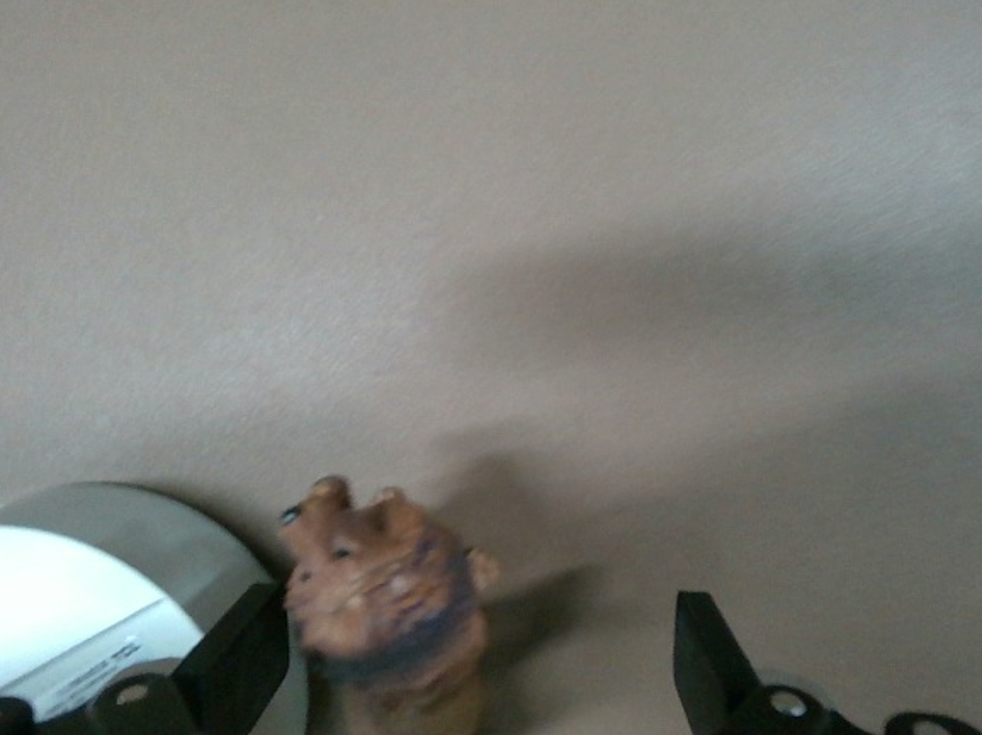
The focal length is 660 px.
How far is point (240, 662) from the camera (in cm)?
12.7
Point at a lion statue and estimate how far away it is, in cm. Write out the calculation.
Pixel: (388, 630)
Opposite edges: (298, 628), (486, 628)
Apparent size = 486 - 298 = 188 px
True size ≈ 3.7 cm
Distance from the camera = focal length × true size / apparent size = 660 × 3.7 / 188 = 13.0 cm
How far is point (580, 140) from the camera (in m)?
0.17
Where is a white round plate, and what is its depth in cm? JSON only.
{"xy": [75, 601], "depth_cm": 15.2}
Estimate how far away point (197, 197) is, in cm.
17.5
